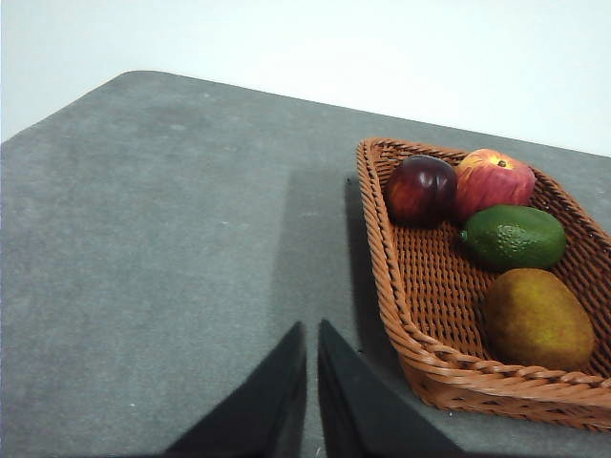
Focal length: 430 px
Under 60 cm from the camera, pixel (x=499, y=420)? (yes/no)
Yes
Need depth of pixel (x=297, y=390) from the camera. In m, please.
About 0.098 m from the camera.
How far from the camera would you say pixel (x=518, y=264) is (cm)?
The camera is 33.8 cm from pixel (x=518, y=264).
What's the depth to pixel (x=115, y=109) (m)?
Pixel (x=115, y=109) sits about 0.519 m away.
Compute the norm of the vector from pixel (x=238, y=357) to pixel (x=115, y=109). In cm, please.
Best guess: 39.5 cm.
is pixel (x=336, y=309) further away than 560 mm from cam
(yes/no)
No
